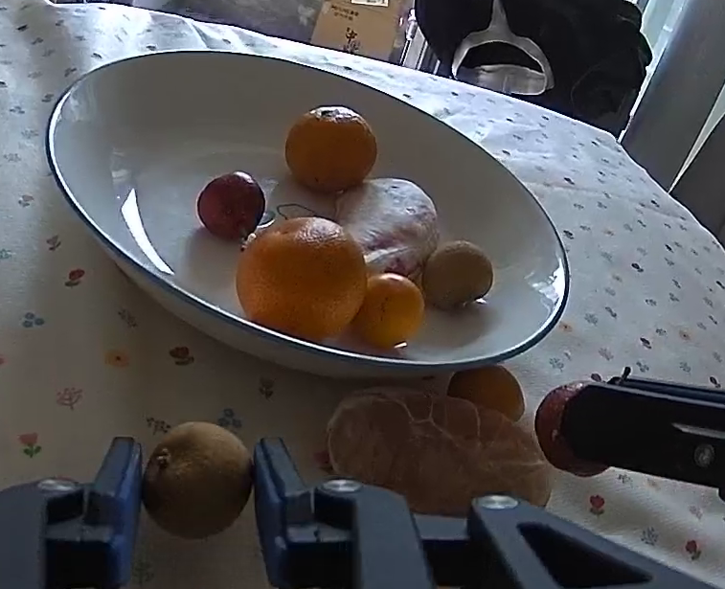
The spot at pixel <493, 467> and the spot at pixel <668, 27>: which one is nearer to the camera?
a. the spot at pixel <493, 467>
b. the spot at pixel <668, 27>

a. the spot at pixel <493, 467>

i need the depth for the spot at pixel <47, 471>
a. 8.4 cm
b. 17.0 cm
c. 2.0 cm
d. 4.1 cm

b. 17.0 cm

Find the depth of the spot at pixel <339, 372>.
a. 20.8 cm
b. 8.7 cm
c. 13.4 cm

a. 20.8 cm

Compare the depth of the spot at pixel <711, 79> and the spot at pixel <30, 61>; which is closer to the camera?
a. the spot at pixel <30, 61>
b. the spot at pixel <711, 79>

a. the spot at pixel <30, 61>

